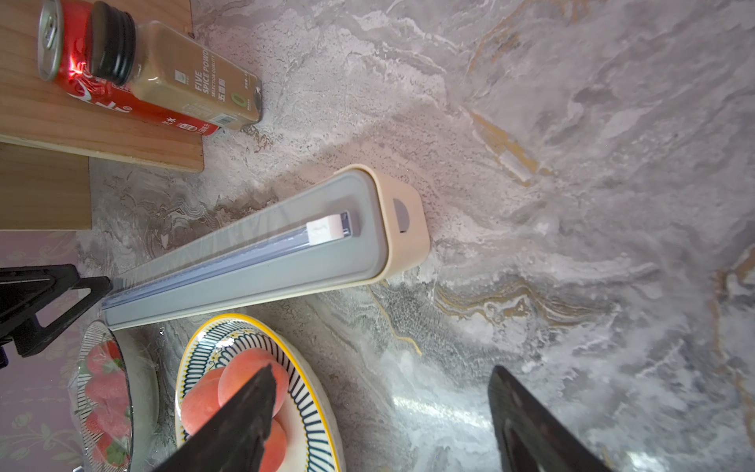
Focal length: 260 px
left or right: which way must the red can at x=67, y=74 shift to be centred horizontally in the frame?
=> right
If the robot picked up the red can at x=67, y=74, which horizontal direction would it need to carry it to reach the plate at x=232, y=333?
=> right
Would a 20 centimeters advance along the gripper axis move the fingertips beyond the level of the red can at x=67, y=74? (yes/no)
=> Yes.
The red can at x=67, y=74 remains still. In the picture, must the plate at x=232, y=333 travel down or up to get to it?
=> up
